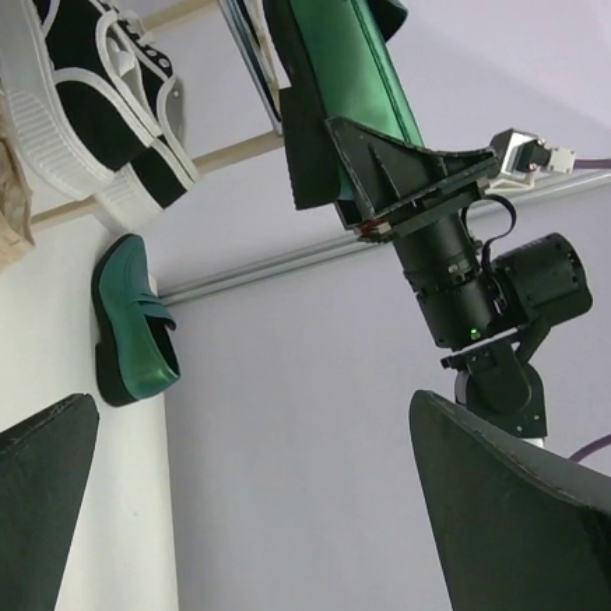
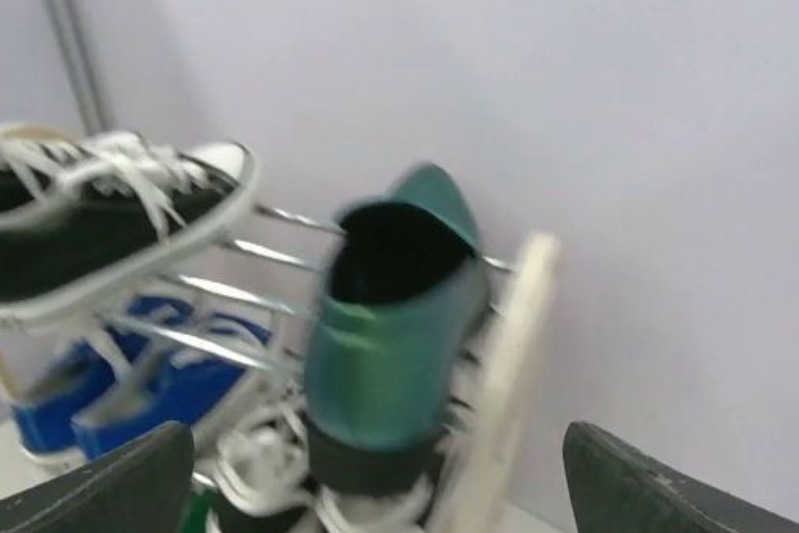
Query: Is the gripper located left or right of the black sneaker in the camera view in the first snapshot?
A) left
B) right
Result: B
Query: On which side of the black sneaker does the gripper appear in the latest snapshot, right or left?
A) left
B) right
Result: B
